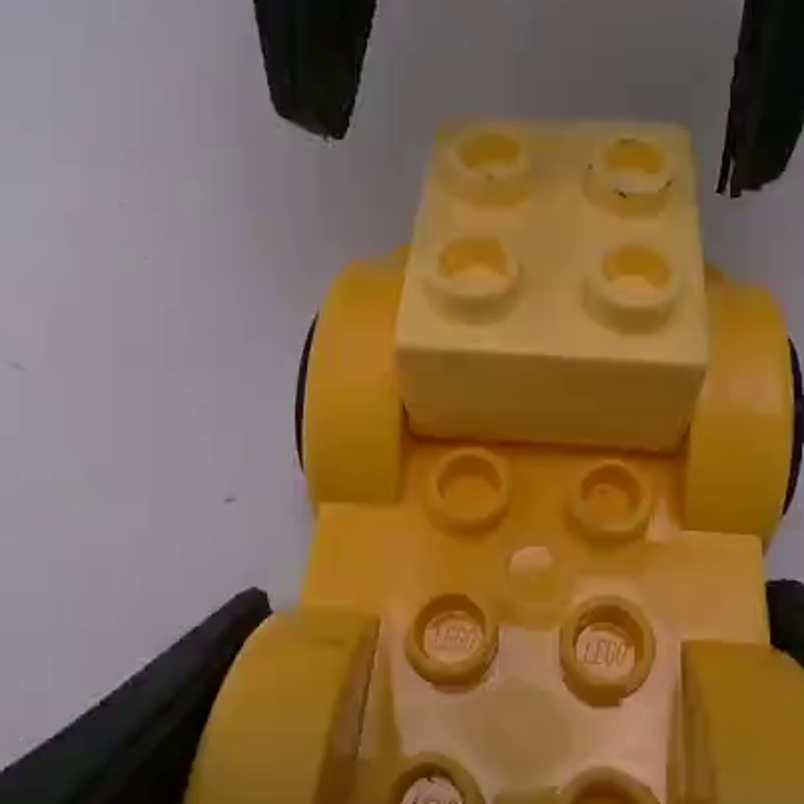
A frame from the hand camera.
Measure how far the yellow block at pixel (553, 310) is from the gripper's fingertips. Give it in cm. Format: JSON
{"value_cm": 4.1}
